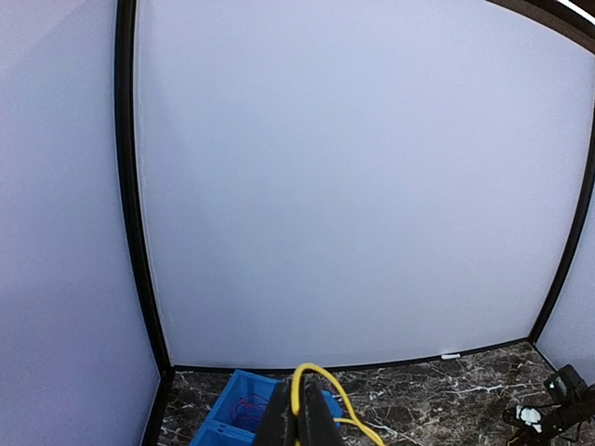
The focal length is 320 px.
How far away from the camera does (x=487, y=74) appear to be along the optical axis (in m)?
0.55

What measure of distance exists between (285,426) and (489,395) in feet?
2.88

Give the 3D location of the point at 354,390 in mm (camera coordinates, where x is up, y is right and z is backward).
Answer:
(-412, 161, -707)

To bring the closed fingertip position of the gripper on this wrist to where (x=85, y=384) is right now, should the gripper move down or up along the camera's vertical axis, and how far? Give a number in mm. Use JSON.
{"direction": "down", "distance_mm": 200}

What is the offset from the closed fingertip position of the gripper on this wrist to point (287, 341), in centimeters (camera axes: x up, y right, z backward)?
(-24.0, -0.7, -67.3)

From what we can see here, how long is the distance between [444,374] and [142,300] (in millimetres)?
799

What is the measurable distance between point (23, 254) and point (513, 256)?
1039mm

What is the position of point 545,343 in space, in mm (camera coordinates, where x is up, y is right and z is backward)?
(-409, 878, -797)

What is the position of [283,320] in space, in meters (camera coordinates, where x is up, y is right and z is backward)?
(-0.228, -0.016, -0.739)

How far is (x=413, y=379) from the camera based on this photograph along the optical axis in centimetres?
73.0

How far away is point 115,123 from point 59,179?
0.674 feet

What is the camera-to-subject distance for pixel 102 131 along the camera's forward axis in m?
0.47

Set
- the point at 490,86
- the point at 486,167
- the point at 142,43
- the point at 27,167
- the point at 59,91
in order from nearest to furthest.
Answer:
the point at 27,167 → the point at 59,91 → the point at 142,43 → the point at 490,86 → the point at 486,167

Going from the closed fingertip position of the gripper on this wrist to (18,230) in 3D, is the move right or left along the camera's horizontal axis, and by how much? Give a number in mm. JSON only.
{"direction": "left", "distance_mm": 317}

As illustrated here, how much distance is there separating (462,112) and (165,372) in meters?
0.96

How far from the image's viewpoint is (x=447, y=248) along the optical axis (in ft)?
2.31

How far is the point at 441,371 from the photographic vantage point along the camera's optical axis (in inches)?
29.41

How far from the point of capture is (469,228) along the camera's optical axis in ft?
2.26

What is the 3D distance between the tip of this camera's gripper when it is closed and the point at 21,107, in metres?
0.40

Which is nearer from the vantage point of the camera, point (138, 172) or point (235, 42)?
point (235, 42)

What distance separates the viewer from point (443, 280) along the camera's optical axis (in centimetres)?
73.6

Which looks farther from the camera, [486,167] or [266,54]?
[486,167]

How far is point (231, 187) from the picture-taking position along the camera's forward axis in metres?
0.61

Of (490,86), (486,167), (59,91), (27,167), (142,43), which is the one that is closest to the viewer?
(27,167)

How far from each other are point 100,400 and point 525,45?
1151 millimetres

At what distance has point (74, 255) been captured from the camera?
1.333 feet

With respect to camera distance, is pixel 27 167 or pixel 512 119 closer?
pixel 27 167
